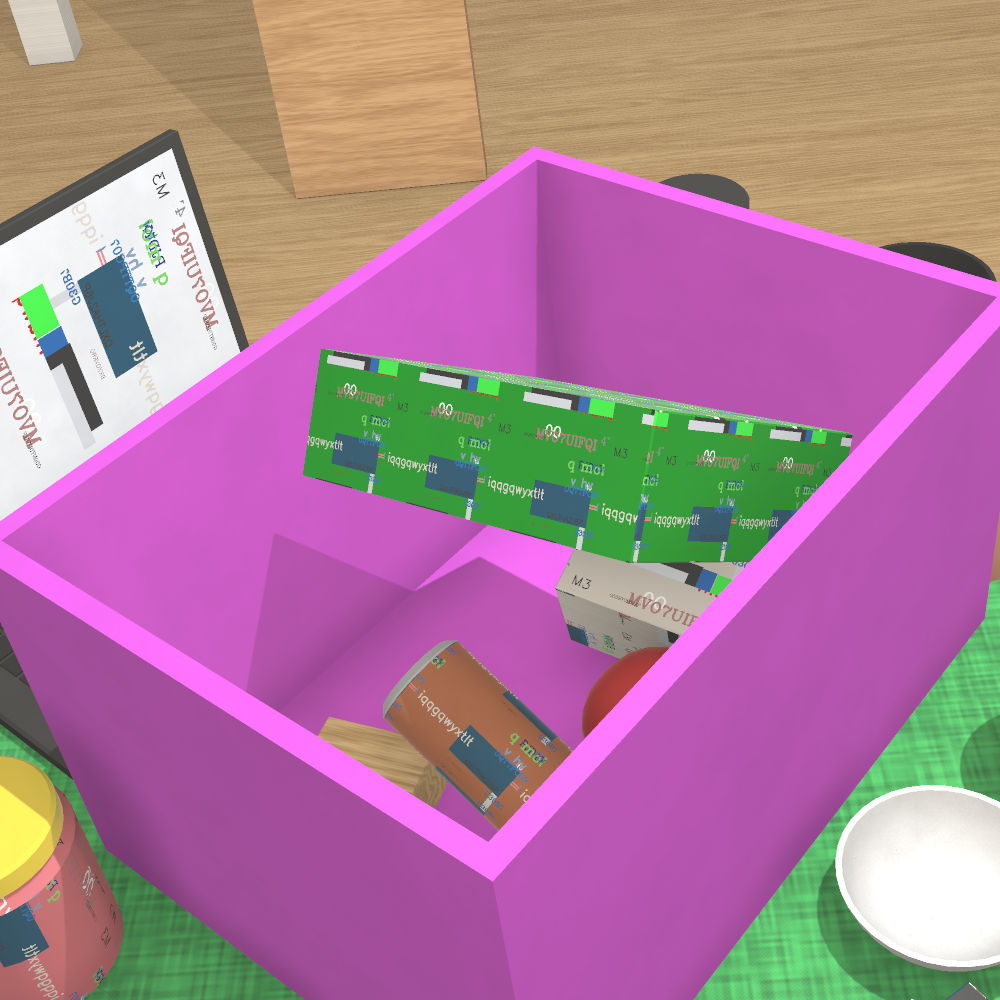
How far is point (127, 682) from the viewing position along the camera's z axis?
62.6 centimetres

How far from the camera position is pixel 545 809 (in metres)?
0.52

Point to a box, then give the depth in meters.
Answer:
[565,458], 0.625 meters

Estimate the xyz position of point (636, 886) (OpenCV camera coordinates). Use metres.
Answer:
(0.054, 0.152, 0.601)

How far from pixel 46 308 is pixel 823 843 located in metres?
0.56

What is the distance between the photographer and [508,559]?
0.94 m

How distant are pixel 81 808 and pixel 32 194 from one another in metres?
2.66

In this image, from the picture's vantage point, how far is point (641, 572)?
0.79 metres

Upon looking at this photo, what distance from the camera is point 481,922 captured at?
1.734 ft

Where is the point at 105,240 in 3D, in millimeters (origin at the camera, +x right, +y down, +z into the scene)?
(-251, -165, 970)

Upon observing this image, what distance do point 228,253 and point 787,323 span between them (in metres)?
2.29

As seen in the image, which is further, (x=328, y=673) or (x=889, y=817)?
(x=328, y=673)

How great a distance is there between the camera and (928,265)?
0.74 meters

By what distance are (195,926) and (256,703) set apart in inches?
9.52

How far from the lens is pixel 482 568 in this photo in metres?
0.93

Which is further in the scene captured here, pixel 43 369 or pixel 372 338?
pixel 43 369

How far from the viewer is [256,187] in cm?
315.5

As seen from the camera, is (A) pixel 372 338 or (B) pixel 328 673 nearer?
(A) pixel 372 338
